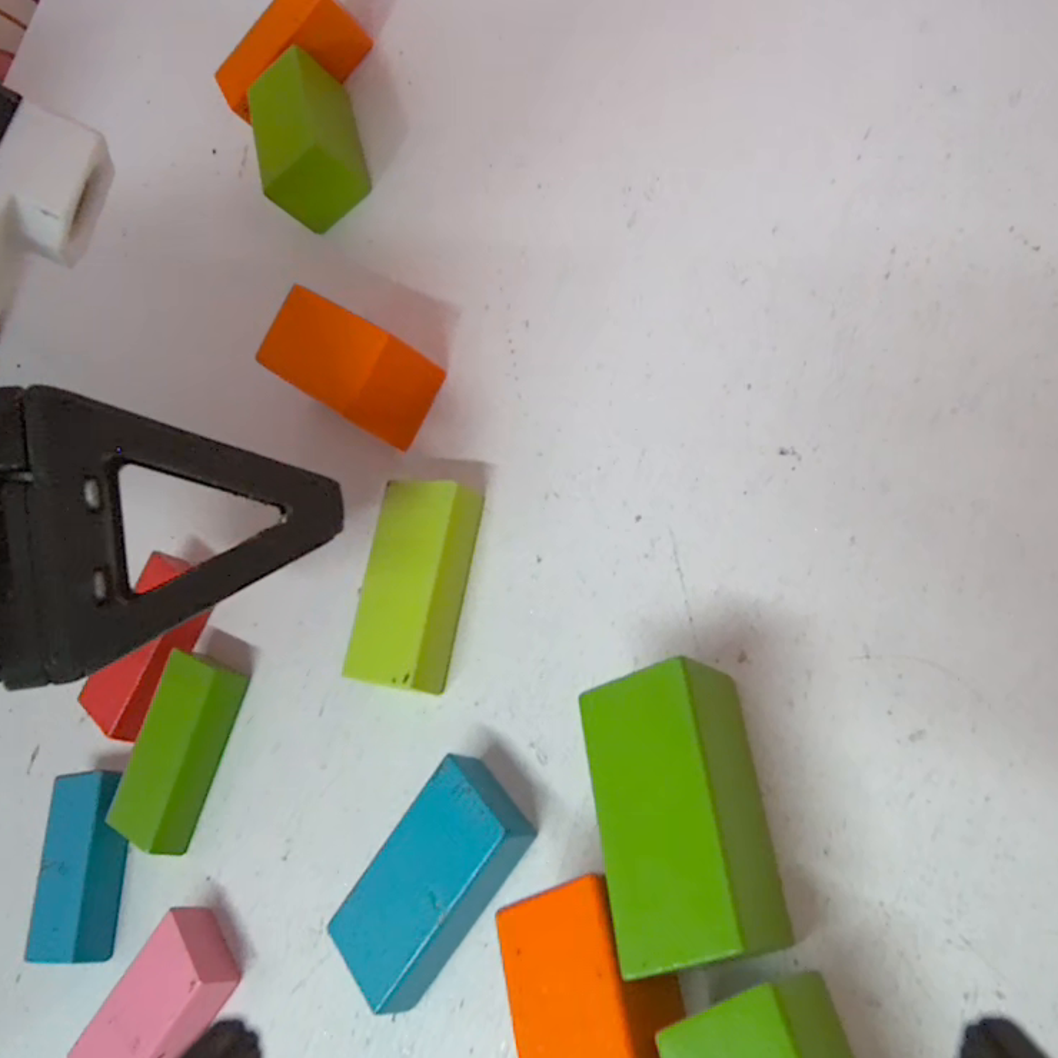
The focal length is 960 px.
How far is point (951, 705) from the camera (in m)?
0.215
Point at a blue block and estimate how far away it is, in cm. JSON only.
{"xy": [459, 838], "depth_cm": 25.7}
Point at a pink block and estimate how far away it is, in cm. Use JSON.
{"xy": [173, 987], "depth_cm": 29.4}
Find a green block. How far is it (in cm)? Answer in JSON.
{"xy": [698, 904], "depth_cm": 20.2}
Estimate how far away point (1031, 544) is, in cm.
21.6
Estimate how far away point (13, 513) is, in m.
0.233
